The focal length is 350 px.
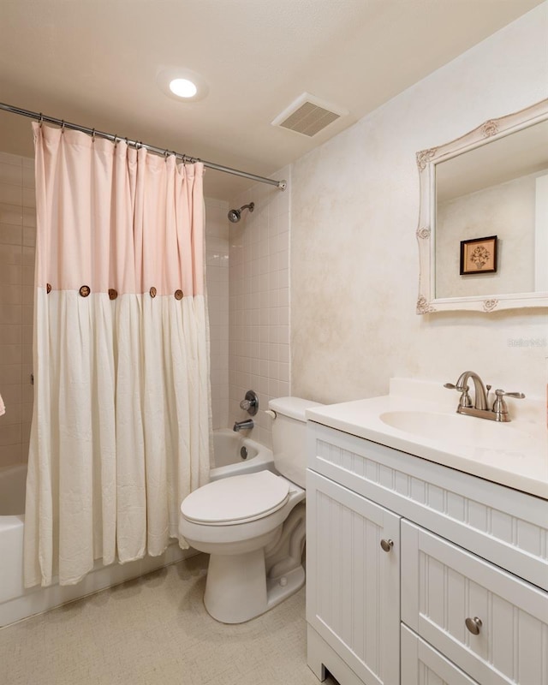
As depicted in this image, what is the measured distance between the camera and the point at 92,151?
1.54m

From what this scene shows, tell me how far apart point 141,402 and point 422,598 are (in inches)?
51.4

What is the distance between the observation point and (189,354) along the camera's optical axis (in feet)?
5.70

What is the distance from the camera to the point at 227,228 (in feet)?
9.14

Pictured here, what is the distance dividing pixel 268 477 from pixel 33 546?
3.30 feet

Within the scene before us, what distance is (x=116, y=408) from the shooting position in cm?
158

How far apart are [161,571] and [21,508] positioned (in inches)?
34.8

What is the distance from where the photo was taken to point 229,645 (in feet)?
4.40

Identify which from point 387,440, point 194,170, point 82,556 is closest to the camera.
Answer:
point 387,440

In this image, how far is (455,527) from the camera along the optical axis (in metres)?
0.79

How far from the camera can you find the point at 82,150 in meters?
1.51

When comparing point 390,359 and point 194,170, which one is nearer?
point 390,359

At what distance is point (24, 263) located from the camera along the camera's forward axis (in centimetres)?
207

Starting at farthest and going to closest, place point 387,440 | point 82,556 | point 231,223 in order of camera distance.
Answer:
point 231,223, point 82,556, point 387,440

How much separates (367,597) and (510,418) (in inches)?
27.6

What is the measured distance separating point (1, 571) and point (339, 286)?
190 centimetres

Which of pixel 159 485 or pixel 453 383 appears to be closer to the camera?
pixel 453 383

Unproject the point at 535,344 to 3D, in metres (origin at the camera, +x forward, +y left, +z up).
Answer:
(1.09, -0.81, -0.01)

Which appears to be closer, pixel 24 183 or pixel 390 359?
pixel 390 359

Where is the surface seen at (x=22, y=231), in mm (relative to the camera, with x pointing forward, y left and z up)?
(2062, 1477, 652)

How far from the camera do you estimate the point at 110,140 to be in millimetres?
1589

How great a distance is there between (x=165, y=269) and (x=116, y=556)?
137 cm

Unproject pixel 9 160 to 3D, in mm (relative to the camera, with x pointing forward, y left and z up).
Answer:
(2010, 1512, 1042)
